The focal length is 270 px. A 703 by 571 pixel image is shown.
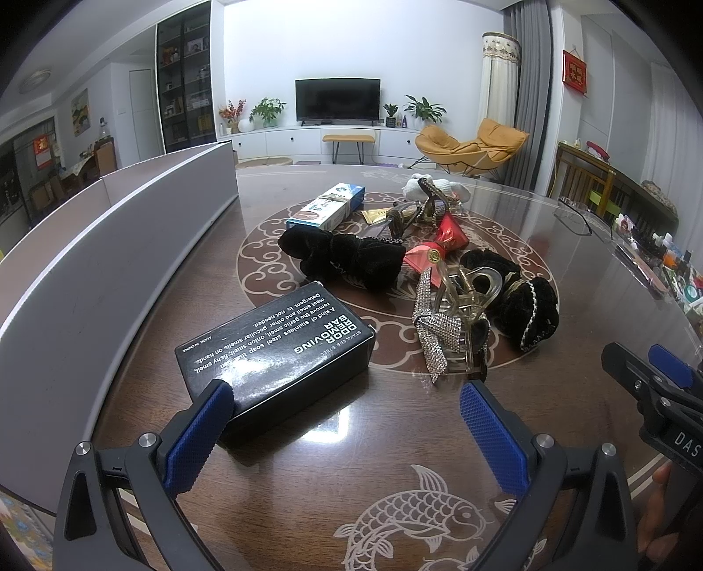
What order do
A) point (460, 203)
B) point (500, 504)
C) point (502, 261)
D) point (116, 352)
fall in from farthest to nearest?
point (460, 203)
point (502, 261)
point (116, 352)
point (500, 504)

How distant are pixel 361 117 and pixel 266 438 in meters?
3.098

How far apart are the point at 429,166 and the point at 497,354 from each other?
248.5cm

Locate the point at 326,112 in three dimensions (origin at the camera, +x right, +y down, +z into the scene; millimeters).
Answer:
(-194, -2079, 2399)

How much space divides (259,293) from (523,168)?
9.206ft

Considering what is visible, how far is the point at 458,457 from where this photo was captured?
4.72 inches

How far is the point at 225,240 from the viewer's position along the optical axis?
0.289 metres

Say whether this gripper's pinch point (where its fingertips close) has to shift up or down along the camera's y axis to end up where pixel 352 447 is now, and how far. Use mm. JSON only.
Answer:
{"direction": "down", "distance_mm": 41}

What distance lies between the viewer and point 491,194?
0.454m

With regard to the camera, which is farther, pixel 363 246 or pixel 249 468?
pixel 363 246

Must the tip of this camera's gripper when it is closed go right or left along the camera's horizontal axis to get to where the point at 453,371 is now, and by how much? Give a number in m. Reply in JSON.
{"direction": "right", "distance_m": 0.068}

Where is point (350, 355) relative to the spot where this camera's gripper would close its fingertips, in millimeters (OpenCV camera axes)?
(4, -8, 8)

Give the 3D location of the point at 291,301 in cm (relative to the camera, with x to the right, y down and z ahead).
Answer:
(-3.2, -0.1, 15.9)

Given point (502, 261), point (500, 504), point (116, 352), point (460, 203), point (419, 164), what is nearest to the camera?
point (500, 504)

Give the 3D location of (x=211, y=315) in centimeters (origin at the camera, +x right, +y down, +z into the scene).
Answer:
(-10.6, 1.0, 19.9)

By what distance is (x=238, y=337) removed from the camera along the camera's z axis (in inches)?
5.43

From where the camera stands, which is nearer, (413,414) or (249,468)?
(249,468)

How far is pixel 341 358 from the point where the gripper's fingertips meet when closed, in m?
0.008

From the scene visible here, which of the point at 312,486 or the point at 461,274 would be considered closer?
the point at 312,486

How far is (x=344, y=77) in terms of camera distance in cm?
211.9

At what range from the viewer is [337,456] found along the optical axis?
124mm

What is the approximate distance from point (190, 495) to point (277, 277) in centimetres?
18.7

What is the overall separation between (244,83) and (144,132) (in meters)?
1.811

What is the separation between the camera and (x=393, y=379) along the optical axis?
160 mm

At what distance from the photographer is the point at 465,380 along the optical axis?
0.156 m

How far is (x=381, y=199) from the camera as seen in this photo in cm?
38.3

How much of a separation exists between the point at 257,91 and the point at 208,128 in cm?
73.6
